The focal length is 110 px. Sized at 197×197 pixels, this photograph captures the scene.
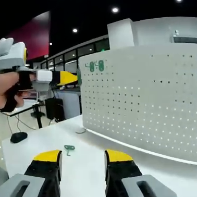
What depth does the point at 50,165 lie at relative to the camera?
0.070 m

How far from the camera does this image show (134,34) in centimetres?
237.8

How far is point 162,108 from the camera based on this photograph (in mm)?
301

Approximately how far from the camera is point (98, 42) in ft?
12.578

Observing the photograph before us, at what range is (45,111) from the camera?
332.1cm

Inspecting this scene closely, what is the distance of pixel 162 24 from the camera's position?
6.292ft

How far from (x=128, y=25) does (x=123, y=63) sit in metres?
2.657

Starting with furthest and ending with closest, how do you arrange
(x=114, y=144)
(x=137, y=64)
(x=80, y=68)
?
1. (x=80, y=68)
2. (x=114, y=144)
3. (x=137, y=64)

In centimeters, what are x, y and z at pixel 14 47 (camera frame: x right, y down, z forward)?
(-16.0, -10.4, 15.1)

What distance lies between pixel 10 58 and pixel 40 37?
1.817ft

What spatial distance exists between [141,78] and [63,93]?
2479 millimetres

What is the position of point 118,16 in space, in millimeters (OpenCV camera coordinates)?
(687, -2395, 2547)

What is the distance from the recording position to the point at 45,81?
18.7 centimetres

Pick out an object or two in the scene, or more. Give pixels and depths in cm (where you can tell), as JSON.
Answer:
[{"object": "mounted hooks", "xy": [101, 65], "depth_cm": 42.9}, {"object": "loose green hook", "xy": [69, 149], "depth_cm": 39.1}, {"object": "plate", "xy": [164, 106], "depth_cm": 29.5}, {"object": "white table", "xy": [175, 174]}]

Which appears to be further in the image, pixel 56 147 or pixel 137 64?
pixel 56 147

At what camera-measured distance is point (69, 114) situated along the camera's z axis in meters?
2.601

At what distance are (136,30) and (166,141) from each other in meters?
2.988

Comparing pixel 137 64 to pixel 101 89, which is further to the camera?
pixel 101 89
